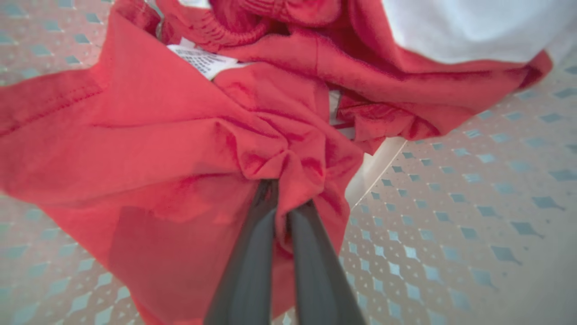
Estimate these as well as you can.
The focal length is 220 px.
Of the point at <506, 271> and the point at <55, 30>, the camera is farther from the point at <55, 30>.
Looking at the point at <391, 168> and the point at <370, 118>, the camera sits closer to the point at <370, 118>.
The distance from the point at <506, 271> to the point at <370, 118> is 8.9 cm.
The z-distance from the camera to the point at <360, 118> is 12.7 cm.
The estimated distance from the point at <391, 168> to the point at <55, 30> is 20.7 cm.
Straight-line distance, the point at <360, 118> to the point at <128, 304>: 16.5 cm.
